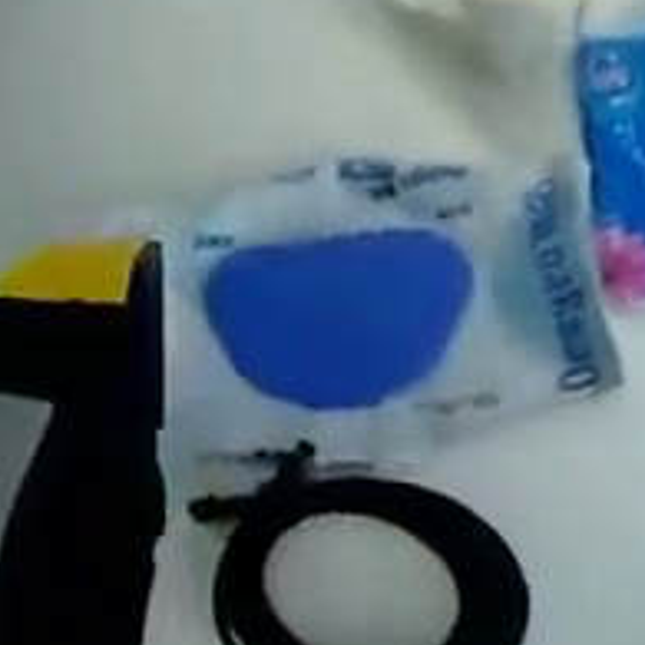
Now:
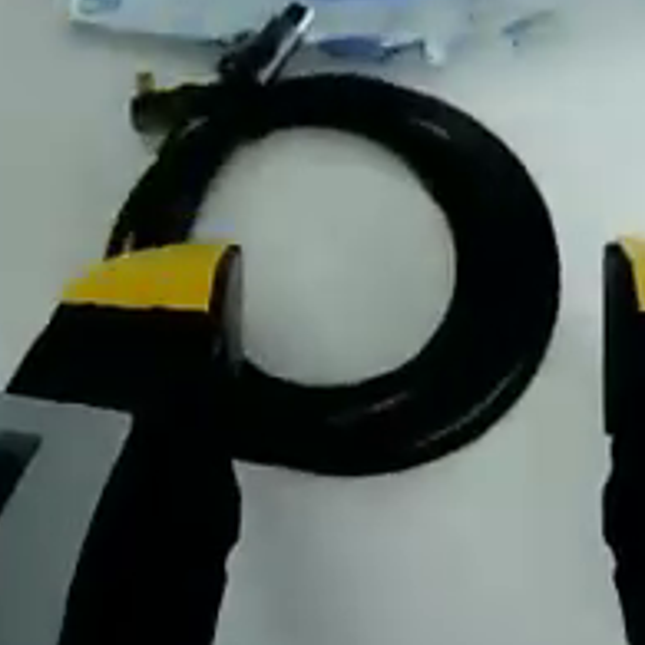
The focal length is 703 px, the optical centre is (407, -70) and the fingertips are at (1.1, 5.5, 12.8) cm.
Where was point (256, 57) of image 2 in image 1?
[285, 483]
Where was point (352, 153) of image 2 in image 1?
[366, 530]
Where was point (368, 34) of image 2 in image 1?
[362, 453]
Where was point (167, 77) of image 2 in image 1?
[214, 493]
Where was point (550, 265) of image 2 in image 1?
[522, 598]
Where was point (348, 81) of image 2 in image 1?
[353, 482]
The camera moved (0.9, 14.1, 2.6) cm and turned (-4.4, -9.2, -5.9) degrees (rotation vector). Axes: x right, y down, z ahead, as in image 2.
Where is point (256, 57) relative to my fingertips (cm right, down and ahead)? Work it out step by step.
Match in image 1: (285, 483)
Lens distortion: too large to triangulate
Depth ≈ 18.5 cm
Right of the camera ≈ -4.1 cm
Down from the camera ≈ 3.5 cm
Offset = (right, down, depth) - fingertips = (-4.1, 3.5, 18.5) - (1.1, 5.5, 12.8) = (-5.2, -2.0, 5.7) cm
Between the fingers? no
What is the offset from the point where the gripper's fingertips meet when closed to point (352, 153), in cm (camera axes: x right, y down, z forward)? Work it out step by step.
Match in image 1: (366, 530)
Lens distortion: too large to triangulate
Depth ≈ 17.7 cm
Right of the camera ≈ -1.4 cm
Down from the camera ≈ 5.9 cm
Offset = (right, down, depth) - fingertips = (-1.4, 5.9, 17.7) - (1.1, 5.5, 12.8) = (-2.5, 0.4, 4.9) cm
Between the fingers? no
